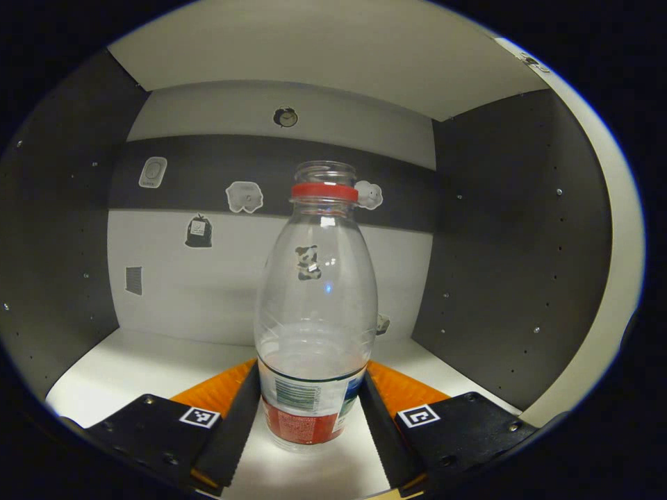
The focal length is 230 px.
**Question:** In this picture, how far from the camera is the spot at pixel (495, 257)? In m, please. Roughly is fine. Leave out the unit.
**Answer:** 0.22

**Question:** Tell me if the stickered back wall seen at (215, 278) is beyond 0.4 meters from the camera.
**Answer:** No.

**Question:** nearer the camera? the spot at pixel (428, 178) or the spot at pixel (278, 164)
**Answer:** spot at pixel (278, 164)

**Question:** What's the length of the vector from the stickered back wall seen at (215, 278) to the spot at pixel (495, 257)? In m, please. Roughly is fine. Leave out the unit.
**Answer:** 0.36

